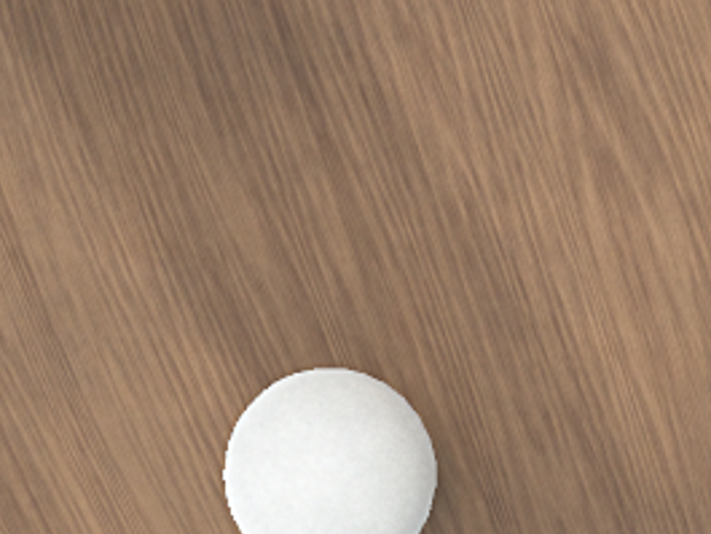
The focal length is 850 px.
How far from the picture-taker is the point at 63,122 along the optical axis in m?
0.253

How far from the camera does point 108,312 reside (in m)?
0.259

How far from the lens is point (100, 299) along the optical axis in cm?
25.9

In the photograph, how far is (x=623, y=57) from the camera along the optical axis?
22.2 cm

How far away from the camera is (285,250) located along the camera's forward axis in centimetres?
24.6

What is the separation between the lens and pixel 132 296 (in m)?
0.257

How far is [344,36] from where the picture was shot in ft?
0.770
